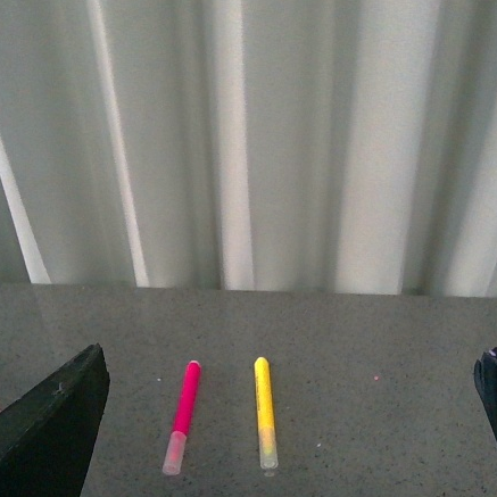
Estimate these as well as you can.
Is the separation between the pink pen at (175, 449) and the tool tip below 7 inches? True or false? False.
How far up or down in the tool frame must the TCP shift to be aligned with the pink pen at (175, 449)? Down by 11.2 inches.
